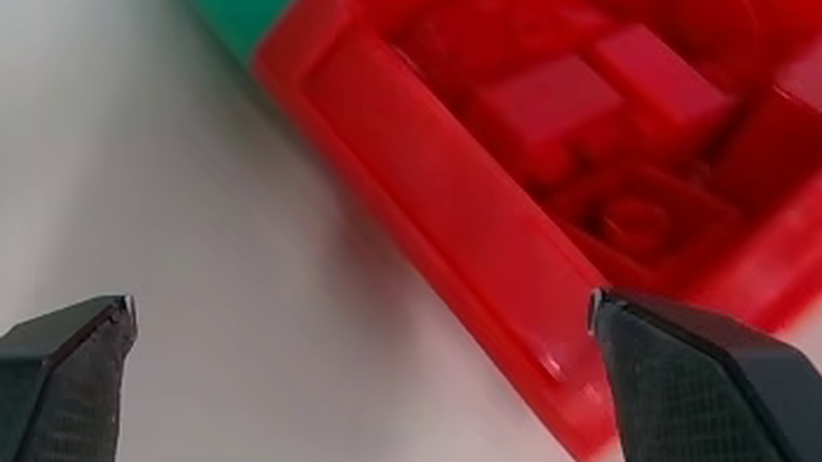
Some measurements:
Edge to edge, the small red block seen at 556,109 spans 2 centimeters.
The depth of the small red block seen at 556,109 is 20 centimeters.
